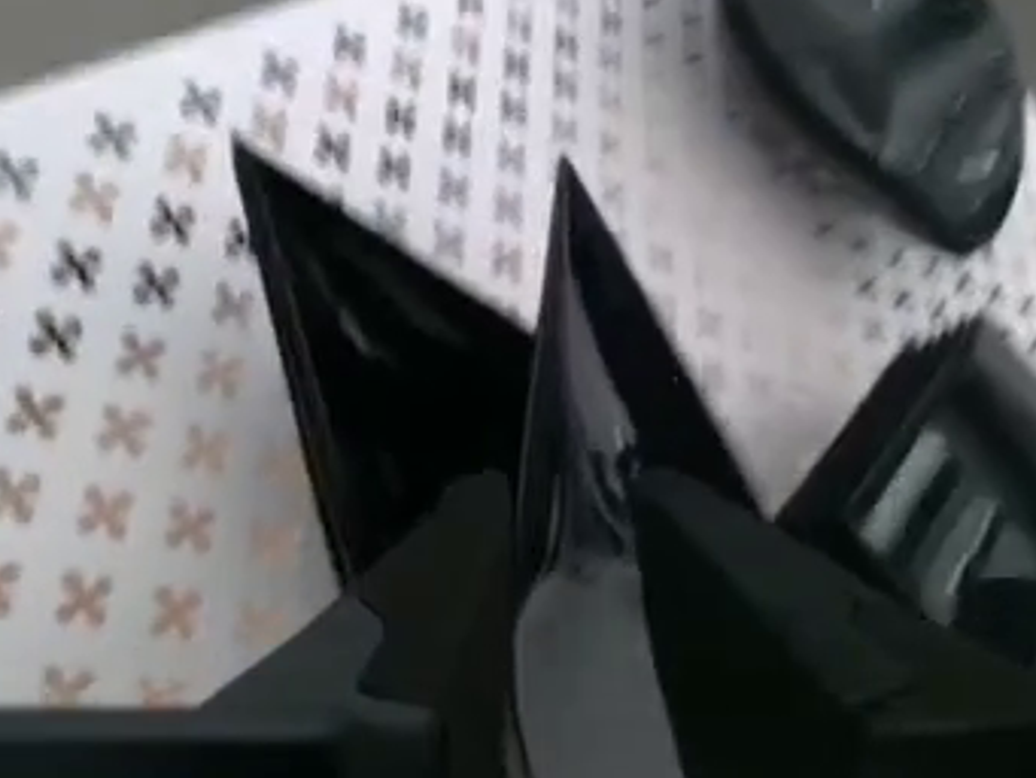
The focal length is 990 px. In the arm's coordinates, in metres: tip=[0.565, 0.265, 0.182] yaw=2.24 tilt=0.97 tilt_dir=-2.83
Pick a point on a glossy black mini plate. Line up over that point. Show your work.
Glossy black mini plate: at (581, 451)
Where the gripper would land: (582, 522)
Error right in the image ≈ -0.002 m
Error up in the image ≈ 0.008 m
Image right, in the arm's axes = (cos(yaw), sin(yaw)) = (cos(2.24), sin(2.24)) = (-0.620, 0.784)
Image up, in the arm's axes = (-sin(yaw), cos(yaw)) = (-0.784, -0.620)
Move = error right * image right + error up * image up = -0.002 * (-0.620, 0.784) + 0.008 * (-0.784, -0.620) = (-0.005, -0.007) m
Target = tip + move = (0.565, 0.265) + (-0.005, -0.007) = (0.560, 0.258) m
Distance to move = sqrt((-0.005)^2 + (-0.007)^2) = 0.009 m
Lined up before moving (within 0.02 m)? 0.009 < 0.02, so yes
